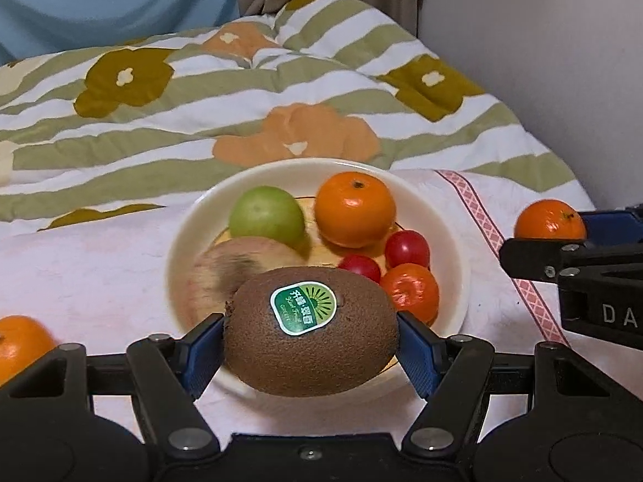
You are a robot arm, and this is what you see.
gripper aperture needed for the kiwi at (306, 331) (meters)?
Roughly 0.056 m.
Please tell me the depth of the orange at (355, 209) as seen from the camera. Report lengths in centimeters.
Roughly 27.3 cm.
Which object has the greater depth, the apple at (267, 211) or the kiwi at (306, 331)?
The apple.
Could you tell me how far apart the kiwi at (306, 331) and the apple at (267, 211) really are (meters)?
Roughly 0.151 m.
